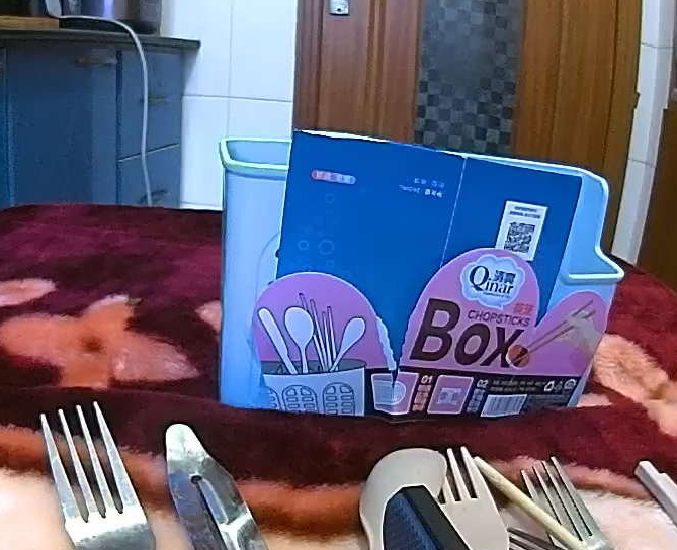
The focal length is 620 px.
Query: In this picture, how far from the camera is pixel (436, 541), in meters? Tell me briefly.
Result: Looks like 0.10 m.
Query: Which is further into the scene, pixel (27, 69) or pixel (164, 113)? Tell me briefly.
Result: That's pixel (164, 113).
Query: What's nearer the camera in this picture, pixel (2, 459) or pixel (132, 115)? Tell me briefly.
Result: That would be pixel (2, 459).
